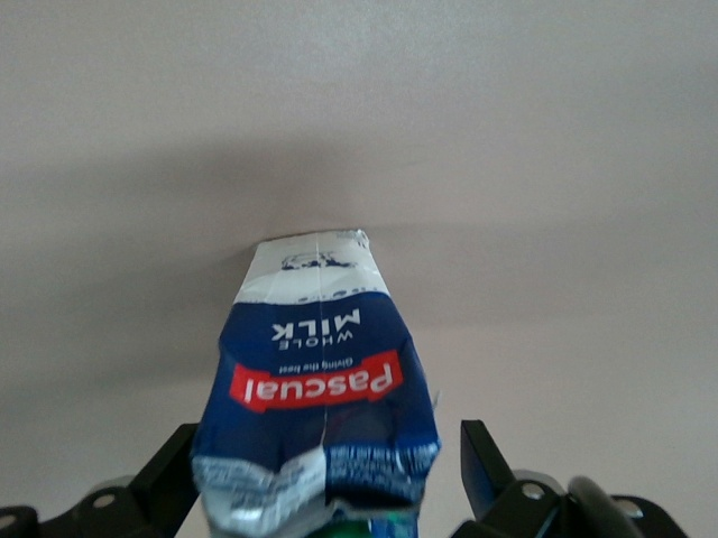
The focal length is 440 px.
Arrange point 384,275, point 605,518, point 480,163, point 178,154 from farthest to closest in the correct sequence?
point 384,275 > point 480,163 > point 178,154 > point 605,518

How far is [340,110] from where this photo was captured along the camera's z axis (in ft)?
0.871

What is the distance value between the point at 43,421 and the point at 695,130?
513mm

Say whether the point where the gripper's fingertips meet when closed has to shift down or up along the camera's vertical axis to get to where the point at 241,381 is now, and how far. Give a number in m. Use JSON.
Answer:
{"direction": "up", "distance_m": 0.025}

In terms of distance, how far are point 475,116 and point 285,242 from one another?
0.476 ft

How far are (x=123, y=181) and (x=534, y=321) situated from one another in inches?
12.06

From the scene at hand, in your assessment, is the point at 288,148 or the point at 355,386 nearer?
the point at 355,386

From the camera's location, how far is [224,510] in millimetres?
105

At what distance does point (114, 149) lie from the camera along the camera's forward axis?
0.847 feet

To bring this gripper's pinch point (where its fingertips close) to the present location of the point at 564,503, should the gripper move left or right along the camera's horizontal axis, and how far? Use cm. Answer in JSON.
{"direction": "right", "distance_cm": 5.9}

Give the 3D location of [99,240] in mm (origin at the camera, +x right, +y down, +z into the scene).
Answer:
(-168, -20, 277)

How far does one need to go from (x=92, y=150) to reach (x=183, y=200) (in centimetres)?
5.7

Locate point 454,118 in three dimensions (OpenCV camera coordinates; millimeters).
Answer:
(59, -97, 275)

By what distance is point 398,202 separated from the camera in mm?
291

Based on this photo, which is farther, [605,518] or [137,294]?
[137,294]

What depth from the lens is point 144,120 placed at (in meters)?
0.254

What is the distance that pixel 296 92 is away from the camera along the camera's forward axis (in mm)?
259

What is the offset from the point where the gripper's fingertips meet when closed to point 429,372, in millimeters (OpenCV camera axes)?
(64, 21, 182)

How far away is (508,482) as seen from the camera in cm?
11.3

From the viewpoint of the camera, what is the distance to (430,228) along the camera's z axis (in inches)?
11.84

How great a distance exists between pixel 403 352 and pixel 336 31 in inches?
7.76

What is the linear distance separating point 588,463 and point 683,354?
0.433ft

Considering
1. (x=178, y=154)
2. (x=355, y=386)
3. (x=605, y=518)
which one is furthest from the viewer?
(x=178, y=154)

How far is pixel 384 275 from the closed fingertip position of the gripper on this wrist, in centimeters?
15.9

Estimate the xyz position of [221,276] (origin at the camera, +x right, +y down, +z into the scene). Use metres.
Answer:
(-0.095, 0.004, 0.295)

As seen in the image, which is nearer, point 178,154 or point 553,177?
point 178,154

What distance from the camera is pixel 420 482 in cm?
11.1
